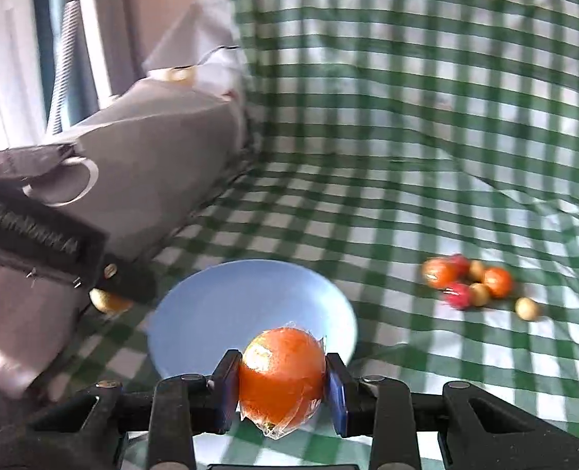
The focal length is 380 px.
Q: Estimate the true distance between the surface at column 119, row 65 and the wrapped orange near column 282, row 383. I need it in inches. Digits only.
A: 40.3
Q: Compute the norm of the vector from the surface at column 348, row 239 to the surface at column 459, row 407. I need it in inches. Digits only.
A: 17.3
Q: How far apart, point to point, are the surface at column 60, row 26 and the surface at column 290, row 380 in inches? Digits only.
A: 38.1
